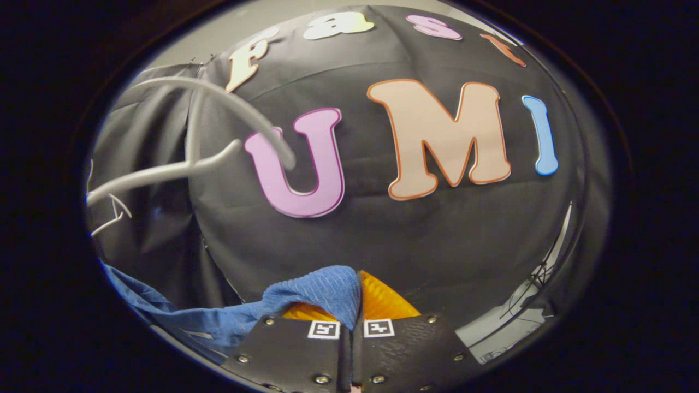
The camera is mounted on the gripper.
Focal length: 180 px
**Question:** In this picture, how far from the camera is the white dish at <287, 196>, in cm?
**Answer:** I'd need a view that shows the white dish, and this one doesn't.

**Question:** In this image, which is closer: pixel <461, 130> or pixel <318, 118>?
**Answer:** Pixel <461, 130>, I think.

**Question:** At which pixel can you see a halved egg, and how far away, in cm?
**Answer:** No halved egg in view, so I can't say.

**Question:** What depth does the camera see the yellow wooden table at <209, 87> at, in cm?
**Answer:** I don't see any yellow wooden table in this image.

**Question:** Quick one: depth of pixel <472, 250>, in cm?
**Answer:** About 39.3 cm.

**Question:** Depth of the blue garment at <322, 291> from the viewer, in cm?
**Answer:** That's 9.5 cm.

